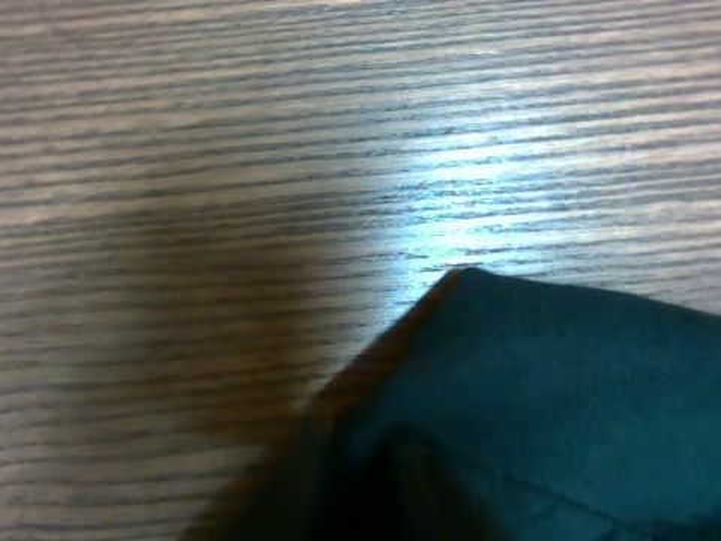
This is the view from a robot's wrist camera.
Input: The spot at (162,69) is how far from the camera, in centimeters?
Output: Around 11.1 cm
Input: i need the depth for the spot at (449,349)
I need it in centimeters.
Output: Around 11.0 cm
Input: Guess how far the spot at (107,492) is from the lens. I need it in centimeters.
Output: Around 11.1 cm
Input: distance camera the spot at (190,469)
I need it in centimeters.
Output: Around 11.2 cm
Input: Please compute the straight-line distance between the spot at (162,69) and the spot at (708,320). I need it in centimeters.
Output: Around 14.0 cm
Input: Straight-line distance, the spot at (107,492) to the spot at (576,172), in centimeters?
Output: Around 13.2 cm
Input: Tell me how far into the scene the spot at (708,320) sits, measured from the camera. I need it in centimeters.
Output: Around 11.4 cm
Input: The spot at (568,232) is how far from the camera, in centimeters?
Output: Around 11.5 cm
